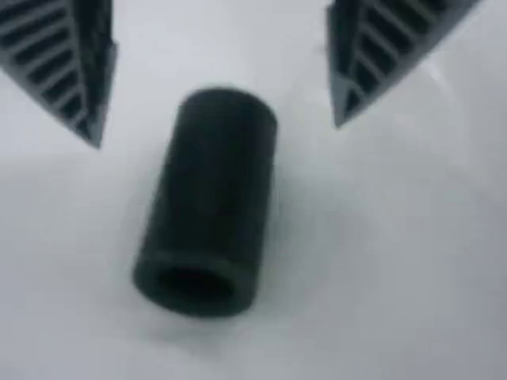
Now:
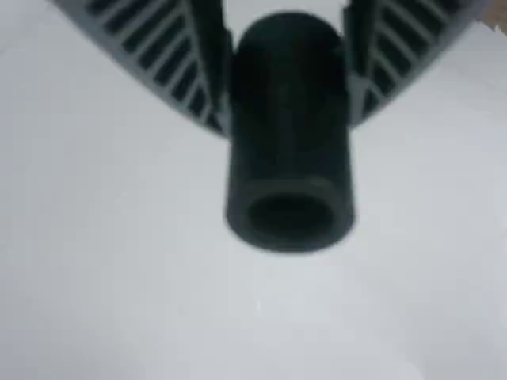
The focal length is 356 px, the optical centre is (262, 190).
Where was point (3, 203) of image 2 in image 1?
out of view
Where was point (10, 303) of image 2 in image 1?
out of view
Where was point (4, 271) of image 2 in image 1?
out of view
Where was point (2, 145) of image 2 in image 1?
out of view
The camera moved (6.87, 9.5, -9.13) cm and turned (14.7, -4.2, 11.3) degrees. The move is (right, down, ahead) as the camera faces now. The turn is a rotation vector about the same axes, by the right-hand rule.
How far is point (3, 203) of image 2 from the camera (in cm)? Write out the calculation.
In image 1: out of view, so can't triangulate
Depth ≈ 23.5 cm
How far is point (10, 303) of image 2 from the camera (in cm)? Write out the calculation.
In image 1: out of view, so can't triangulate
Depth ≈ 25.7 cm
